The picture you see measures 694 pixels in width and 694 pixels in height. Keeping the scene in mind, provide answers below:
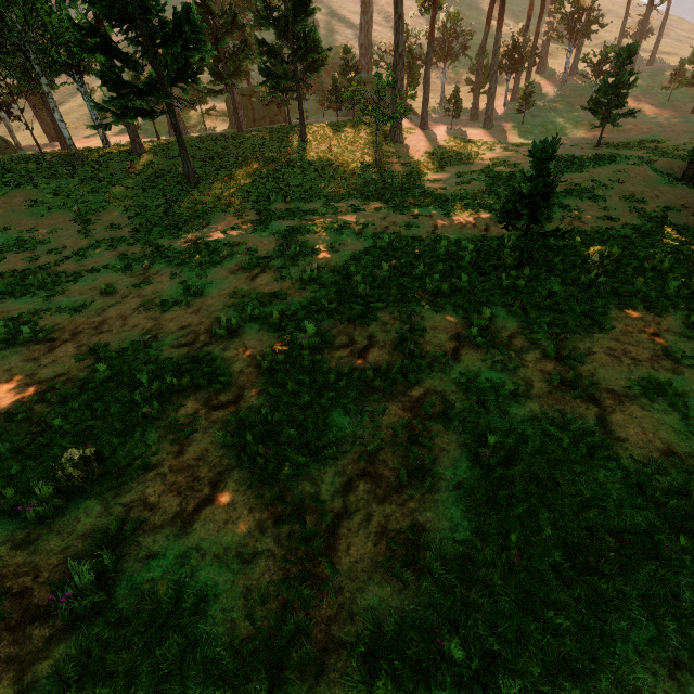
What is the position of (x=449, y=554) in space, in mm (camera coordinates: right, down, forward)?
(1289, 2611, 4363)

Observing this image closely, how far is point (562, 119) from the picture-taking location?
35969 mm

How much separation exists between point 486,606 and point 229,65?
3764cm

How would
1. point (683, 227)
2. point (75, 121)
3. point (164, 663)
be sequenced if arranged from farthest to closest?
1. point (75, 121)
2. point (683, 227)
3. point (164, 663)

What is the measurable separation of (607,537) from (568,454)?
1253 mm

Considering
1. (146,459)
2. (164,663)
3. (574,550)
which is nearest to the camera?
(164,663)

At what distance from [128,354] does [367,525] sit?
770 centimetres

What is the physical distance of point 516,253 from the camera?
36.7ft

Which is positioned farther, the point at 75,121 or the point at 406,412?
the point at 75,121

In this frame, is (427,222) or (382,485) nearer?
(382,485)

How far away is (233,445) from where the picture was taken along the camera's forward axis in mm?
6215

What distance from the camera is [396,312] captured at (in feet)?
31.5

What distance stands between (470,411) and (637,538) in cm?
277

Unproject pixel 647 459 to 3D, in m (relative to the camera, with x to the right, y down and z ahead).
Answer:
(4.50, 1.68, 5.19)

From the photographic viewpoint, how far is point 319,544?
4.64 m

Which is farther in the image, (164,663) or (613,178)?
(613,178)

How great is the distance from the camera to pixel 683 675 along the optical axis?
10.5 ft

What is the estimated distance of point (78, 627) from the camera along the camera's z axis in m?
4.09

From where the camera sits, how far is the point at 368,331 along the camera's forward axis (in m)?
8.96

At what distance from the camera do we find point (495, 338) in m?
8.23

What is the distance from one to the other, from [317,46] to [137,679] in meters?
30.9

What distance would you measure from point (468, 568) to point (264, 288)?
31.4ft

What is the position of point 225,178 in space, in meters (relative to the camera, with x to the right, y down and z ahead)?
(-7.81, -10.80, 22.22)
